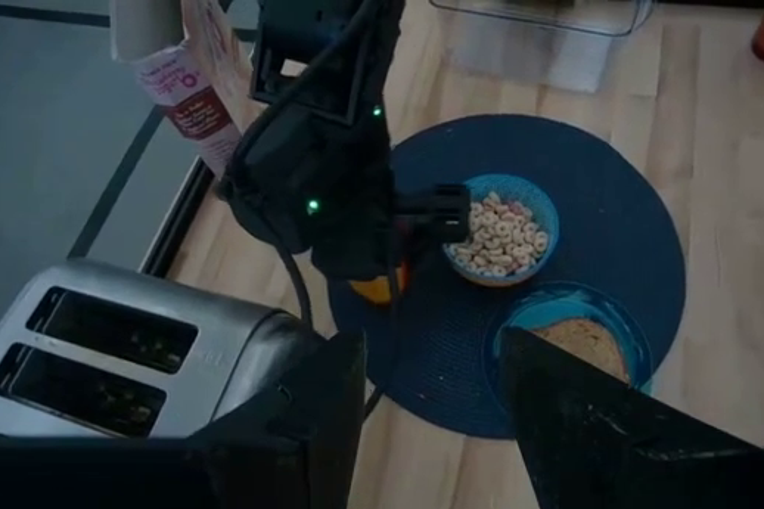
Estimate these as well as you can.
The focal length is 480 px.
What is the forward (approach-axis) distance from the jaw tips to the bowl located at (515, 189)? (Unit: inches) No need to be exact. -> 16
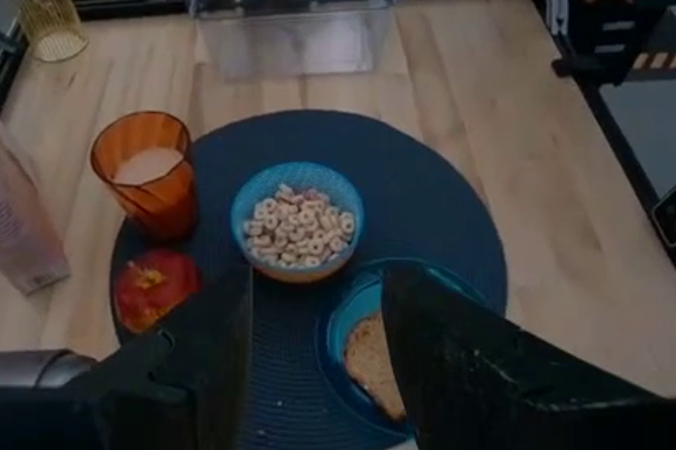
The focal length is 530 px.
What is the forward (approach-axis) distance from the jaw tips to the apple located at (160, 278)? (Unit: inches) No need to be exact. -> 11
